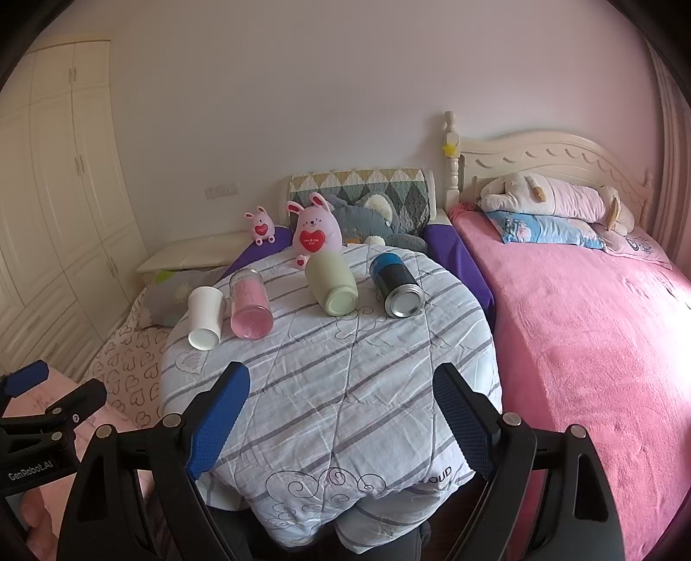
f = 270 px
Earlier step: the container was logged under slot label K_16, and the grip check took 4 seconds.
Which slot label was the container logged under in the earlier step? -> The container was logged under slot label K_16.
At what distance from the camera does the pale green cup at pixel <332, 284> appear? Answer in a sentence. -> The picture puts the pale green cup at pixel <332, 284> at a depth of 41.5 cm.
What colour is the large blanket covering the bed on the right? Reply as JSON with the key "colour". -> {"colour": "pink"}
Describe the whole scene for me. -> This is a bedroom with pale cupboards on the left and a bed with a carved headboard on the right. In the middle, a striped quilt covers a rounded surface with several cups and cans on it, and plush toys sit behind them. Black gripper parts are visible in the foreground.
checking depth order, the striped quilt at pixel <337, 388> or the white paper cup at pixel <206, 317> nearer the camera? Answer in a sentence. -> Looking at the striped quilt at pixel <337, 388> and the white paper cup at pixel <206, 317>, the camera sits closer to the striped quilt.
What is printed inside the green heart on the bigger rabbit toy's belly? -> The heart on the bigger rabbit toy is red, not green, and it has lettering on it.
